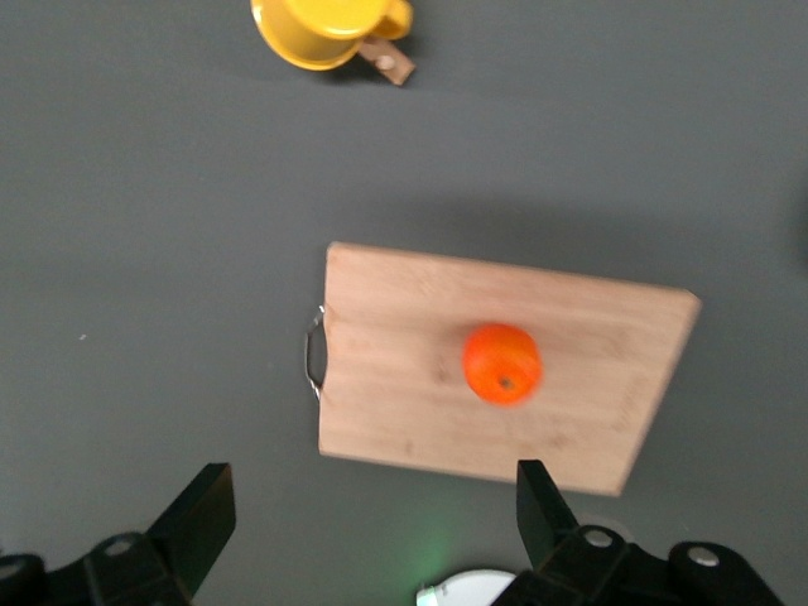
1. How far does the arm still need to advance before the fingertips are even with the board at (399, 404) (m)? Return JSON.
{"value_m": 0.331}
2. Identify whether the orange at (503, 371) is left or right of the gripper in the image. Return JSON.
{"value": "right"}
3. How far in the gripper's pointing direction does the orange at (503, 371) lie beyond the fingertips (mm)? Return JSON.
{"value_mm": 246}
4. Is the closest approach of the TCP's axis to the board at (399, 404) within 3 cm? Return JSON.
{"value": false}
